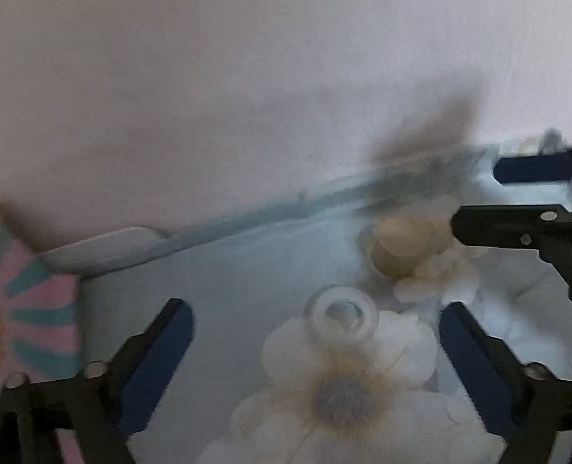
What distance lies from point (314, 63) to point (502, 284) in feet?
0.708

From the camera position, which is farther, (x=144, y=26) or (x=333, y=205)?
(x=333, y=205)

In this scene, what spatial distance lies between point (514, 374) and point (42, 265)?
0.280 metres

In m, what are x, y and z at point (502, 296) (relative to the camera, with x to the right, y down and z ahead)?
(0.168, 0.053, 0.214)

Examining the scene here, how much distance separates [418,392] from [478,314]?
7.7cm

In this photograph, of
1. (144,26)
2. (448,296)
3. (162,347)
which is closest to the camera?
(162,347)

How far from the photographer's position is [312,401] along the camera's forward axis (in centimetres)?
18.8

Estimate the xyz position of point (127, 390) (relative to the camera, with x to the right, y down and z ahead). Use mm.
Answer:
(-44, 43, 75)

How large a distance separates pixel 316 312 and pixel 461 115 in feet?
0.598

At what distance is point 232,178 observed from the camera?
0.223 meters

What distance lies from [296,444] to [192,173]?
7.38 inches

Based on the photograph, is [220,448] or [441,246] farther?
[441,246]

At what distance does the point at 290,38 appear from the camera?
0.150 meters

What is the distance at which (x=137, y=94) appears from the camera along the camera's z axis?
0.156 metres

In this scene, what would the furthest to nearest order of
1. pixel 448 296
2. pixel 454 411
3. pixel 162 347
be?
pixel 448 296 → pixel 454 411 → pixel 162 347

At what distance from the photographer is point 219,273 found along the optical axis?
248 mm

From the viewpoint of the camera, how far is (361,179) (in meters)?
0.247

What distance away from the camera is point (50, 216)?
8.06 inches

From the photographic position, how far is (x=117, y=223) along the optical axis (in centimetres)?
23.1

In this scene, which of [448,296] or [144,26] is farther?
[448,296]

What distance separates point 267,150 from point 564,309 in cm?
27.3

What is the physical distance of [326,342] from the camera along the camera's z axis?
0.693 feet

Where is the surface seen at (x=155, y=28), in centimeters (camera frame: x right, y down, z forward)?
(-6.7, -9.9, 12.9)
